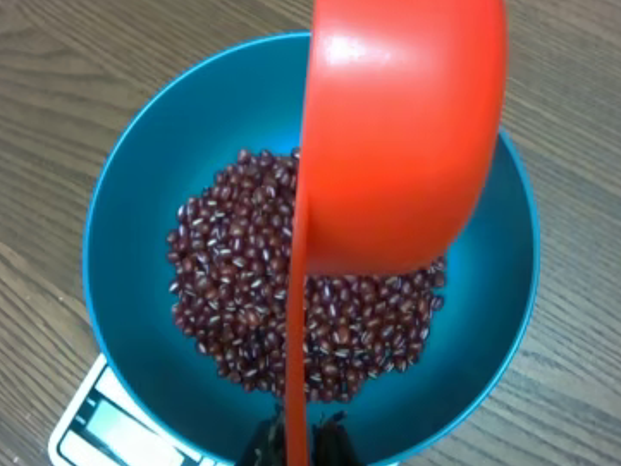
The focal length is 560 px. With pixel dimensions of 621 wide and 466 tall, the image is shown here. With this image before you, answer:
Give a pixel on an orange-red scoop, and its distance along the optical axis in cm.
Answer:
(398, 104), 9.3 cm

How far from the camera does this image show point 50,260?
0.321 meters

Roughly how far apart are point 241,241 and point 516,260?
0.117 meters

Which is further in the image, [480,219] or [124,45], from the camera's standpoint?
[124,45]

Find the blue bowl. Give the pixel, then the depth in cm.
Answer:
(492, 353), 19.7 cm

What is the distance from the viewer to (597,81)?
0.317 m

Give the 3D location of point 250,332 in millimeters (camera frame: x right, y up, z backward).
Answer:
(-26, -44, -245)

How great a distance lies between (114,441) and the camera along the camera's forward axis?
27.5 cm

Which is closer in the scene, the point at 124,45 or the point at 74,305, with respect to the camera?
the point at 74,305

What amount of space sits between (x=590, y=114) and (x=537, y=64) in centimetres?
4.2

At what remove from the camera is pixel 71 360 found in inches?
12.01

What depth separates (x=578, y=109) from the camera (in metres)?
0.314

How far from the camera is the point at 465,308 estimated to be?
238mm

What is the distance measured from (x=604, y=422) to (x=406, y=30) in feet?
0.840

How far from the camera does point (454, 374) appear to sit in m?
0.217

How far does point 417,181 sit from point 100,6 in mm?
334

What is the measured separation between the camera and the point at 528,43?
326 mm

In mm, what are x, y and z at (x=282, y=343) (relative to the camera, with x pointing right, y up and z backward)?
(-12, -49, -247)

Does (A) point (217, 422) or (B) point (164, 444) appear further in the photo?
(B) point (164, 444)
